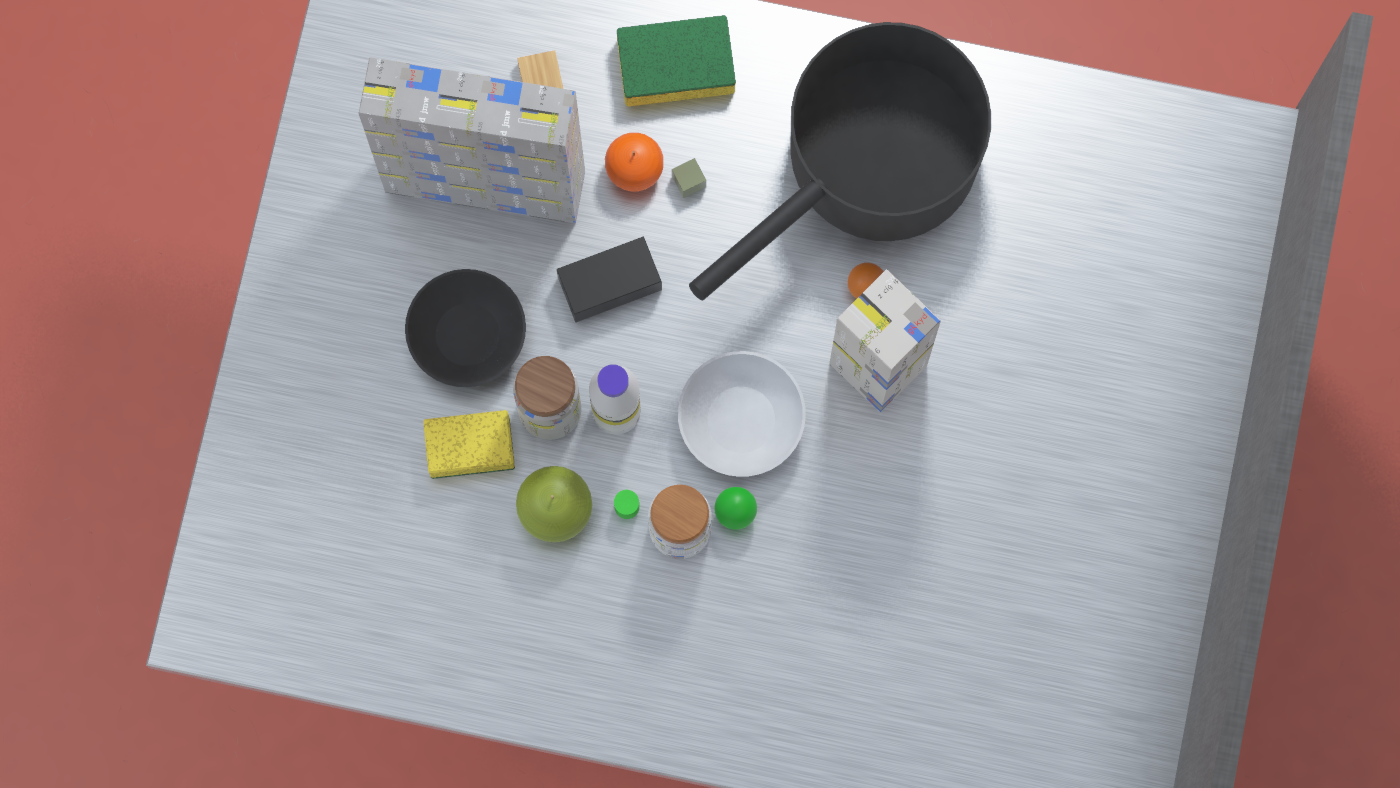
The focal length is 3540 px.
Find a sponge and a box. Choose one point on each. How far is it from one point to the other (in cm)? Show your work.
Sponge: pixel (676, 60), depth ≈ 360.2 cm
Box: pixel (474, 139), depth ≈ 334.9 cm
Offset across the image ≈ 21.4 cm
Depth offset = 360.2 − 334.9 = 25.3 cm
Total distance = √(offset across the image² + depth offset²) = √(21.4² + 25.3²) = 33.1 cm
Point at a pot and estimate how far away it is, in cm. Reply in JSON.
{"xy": [877, 140], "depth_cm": 362.0}
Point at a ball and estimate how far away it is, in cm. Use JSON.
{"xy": [735, 508], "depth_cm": 350.4}
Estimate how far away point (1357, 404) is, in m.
4.25
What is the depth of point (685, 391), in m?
3.54
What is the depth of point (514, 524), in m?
3.54
